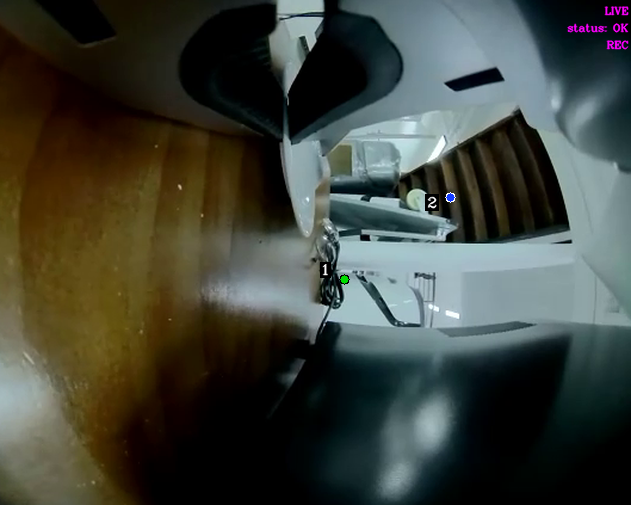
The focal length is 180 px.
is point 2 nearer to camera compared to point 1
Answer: no
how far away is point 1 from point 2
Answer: About 2.36 m, straight-line.
